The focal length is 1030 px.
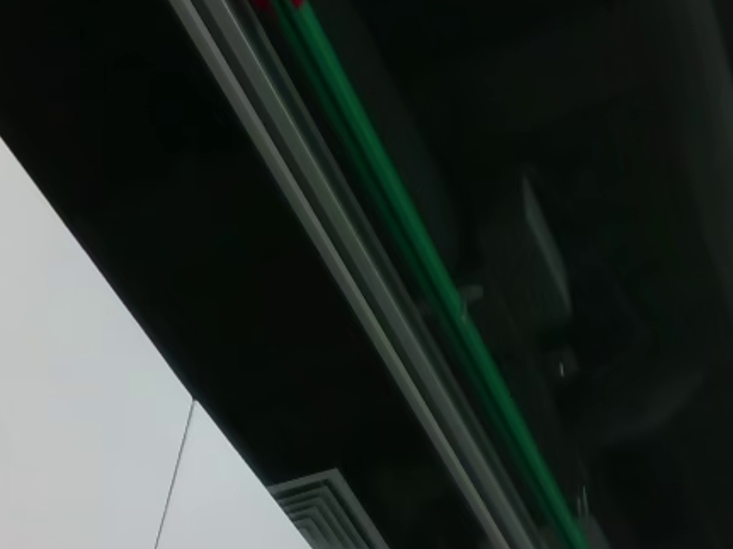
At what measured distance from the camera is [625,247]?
3102mm

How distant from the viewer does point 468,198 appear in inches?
117.08

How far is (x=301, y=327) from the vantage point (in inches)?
118.68

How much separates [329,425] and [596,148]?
117.3 centimetres

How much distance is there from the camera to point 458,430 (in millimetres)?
3193

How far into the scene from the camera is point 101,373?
2.724 feet

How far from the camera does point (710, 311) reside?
3265 mm

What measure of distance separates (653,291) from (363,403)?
3.152 ft

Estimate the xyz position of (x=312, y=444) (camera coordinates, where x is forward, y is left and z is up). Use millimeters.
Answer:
(3300, 175, -547)

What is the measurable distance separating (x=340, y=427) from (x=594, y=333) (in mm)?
861

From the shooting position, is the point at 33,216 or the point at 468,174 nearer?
the point at 33,216

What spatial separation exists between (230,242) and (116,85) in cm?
51.9

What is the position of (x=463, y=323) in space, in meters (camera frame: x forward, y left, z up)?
(3.115, -0.292, -0.149)

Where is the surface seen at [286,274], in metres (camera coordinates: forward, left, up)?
(2.905, 0.224, 0.000)

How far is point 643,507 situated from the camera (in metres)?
3.833

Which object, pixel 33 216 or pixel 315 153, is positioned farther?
pixel 315 153

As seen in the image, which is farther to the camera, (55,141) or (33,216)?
(55,141)

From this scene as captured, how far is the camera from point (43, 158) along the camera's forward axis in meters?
2.673

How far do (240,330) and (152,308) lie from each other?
0.260 metres

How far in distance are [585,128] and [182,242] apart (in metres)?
1.142

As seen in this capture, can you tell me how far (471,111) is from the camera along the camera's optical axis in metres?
2.813
